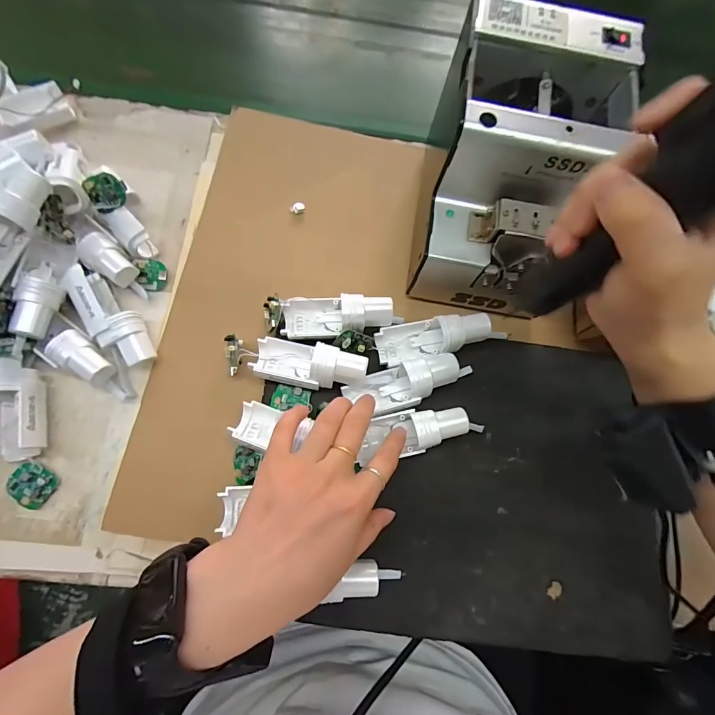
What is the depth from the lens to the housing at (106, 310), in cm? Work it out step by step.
Edges: (67, 269), (155, 358)
Physical size parallel to the image plane ≈ 10.3 cm
Apparent size = √((155 - 67)² + (358 - 269)²) = 125 px
Focal length ≈ 390 px
Depth = focal length × physical size / apparent size = 390 × 10.3 / 125 = 32.1 cm
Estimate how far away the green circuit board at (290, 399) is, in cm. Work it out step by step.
Edges: (270, 398), (310, 397)
Physical size parallel to the image plane ≈ 3.3 cm
Apparent size = √((310 - 270)² + (398 - 397)²) = 40 px
Depth = focal length × physical size / apparent size = 390 × 3.3 / 40 = 32.2 cm
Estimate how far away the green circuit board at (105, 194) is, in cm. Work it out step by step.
Edges: (97, 172), (117, 209)
Physical size parallel to the image plane ≈ 3.6 cm
Apparent size = √((117 - 97)² + (209 - 172)²) = 42 px
Depth = focal length × physical size / apparent size = 390 × 3.6 / 42 = 33.4 cm
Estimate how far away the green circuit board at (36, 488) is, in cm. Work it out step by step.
Edges: (47, 467), (16, 502)
Physical size parallel to the image plane ≈ 3.7 cm
Apparent size = √((47 - 16)² + (502 - 467)²) = 47 px
Depth = focal length × physical size / apparent size = 390 × 3.7 / 47 = 30.7 cm
